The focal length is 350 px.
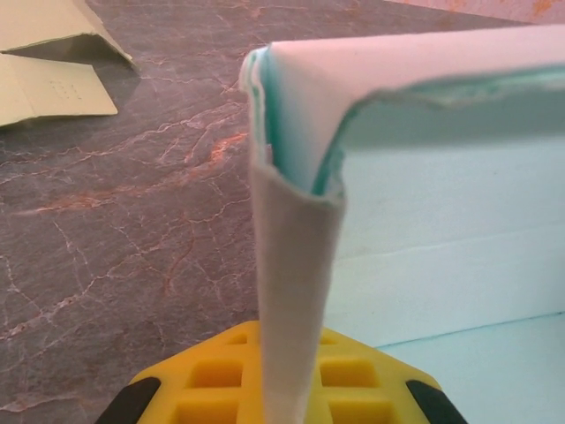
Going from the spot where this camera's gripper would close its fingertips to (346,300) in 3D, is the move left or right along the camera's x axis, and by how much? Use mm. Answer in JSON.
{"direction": "right", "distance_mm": 18}

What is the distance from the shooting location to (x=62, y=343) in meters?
0.123

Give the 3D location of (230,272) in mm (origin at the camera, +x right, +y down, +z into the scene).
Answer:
(-21, 27, 155)

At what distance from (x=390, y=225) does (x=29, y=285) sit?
0.443 feet

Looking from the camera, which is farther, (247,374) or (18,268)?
(18,268)

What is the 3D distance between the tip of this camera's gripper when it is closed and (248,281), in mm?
62

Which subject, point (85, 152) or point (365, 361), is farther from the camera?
point (85, 152)

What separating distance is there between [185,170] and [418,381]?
6.08 inches

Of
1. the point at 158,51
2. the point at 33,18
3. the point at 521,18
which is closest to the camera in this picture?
the point at 33,18

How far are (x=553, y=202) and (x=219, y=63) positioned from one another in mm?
235

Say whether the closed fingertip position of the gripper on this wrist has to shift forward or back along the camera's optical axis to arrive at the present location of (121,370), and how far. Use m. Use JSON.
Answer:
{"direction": "forward", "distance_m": 0.028}

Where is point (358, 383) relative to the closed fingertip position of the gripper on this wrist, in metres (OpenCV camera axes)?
(0.015, 0.000, -0.024)

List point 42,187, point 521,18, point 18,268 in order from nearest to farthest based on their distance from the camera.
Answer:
point 18,268 < point 42,187 < point 521,18

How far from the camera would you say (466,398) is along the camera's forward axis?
11.6 cm

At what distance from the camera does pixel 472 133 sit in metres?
0.068

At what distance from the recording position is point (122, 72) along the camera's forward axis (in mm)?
228

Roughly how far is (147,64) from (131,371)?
0.661ft

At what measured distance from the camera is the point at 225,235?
16.7cm

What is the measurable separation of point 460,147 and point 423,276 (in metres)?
0.042

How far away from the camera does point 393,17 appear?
402 mm

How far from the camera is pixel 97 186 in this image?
0.168 m

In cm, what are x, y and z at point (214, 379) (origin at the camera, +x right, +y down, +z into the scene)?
(-1.3, 3.4, 7.1)

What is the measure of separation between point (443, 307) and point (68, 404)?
126 millimetres

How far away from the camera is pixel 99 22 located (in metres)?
0.239

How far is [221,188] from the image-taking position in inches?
7.24

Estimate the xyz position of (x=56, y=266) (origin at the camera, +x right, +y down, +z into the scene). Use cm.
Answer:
(-9.0, 2.2, 14.0)
